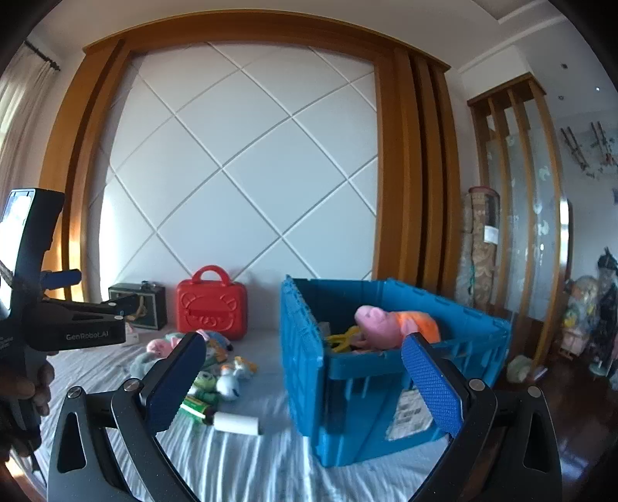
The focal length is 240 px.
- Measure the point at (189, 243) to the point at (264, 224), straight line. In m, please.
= 0.346
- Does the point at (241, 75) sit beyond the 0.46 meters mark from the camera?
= yes
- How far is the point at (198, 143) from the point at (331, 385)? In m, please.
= 1.090
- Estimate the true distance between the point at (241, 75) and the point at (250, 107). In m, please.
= 0.220
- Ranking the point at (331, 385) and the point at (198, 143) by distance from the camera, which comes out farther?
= point at (198, 143)
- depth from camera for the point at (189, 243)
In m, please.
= 0.969
